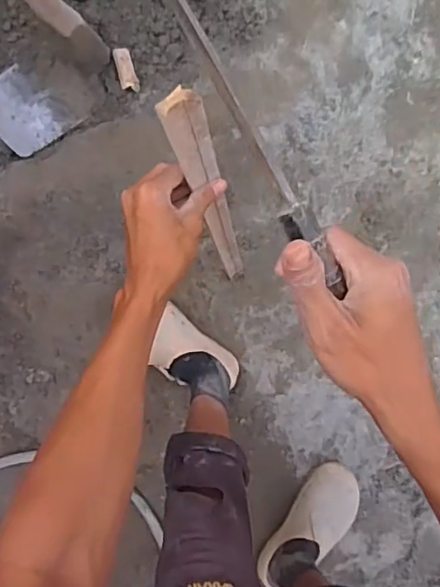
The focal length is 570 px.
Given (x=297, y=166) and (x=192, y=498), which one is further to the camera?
(x=297, y=166)

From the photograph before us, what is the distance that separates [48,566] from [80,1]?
1.042m

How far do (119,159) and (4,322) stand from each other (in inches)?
16.28

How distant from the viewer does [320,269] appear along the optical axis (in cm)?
35.5

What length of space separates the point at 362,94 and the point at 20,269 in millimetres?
768

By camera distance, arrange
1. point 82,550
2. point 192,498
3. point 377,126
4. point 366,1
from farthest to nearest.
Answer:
point 377,126, point 366,1, point 192,498, point 82,550

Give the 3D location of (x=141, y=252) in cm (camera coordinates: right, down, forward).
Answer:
(-7.2, -3.7, 51.4)

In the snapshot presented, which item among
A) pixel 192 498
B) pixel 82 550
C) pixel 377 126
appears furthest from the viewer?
pixel 377 126

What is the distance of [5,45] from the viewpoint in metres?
1.089

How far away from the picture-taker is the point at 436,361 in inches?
48.48

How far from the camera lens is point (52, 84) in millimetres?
1101

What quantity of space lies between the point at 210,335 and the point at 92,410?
768 mm

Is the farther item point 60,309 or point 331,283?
point 60,309

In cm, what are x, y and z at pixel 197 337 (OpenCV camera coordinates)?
(-4.7, 8.5, 112.3)

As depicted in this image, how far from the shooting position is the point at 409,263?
4.052ft

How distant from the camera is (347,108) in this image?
1157 millimetres

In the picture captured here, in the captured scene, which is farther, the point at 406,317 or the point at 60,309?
the point at 60,309

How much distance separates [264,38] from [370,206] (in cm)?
40.3

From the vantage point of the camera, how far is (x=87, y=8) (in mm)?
1071

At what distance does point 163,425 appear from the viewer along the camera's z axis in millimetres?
1221

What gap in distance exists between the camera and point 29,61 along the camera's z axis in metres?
1.099

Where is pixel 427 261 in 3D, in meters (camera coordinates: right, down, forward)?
(0.420, -0.068, 1.226)

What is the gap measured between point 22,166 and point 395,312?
34.81 inches
